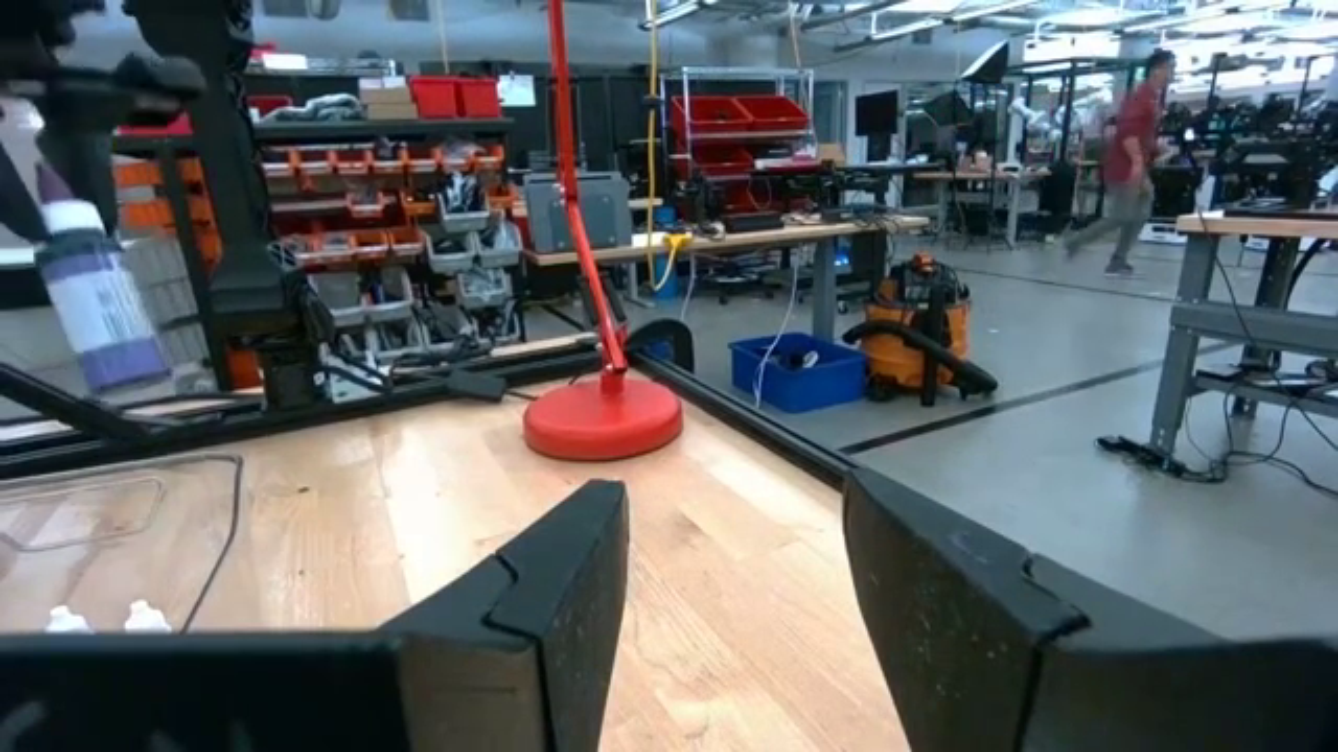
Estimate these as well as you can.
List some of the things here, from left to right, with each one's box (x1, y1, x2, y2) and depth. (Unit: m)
1. wooden workbench: [0, 397, 905, 752], 0.349 m
2. red storage bin: [408, 75, 460, 119], 2.055 m
3. red storage bin: [456, 77, 502, 119], 2.098 m
4. red round base stand: [523, 372, 684, 462], 0.576 m
5. red storage bin: [671, 96, 751, 140], 4.568 m
6. red storage bin: [675, 144, 755, 180], 4.469 m
7. blue plastic bin: [730, 332, 866, 414], 2.736 m
8. red storage bin: [736, 96, 809, 132], 4.653 m
9. orange shop vacuum: [843, 253, 997, 405], 2.639 m
10. black monitor: [855, 90, 899, 136], 4.097 m
11. wooden workbench: [914, 167, 1049, 249], 5.039 m

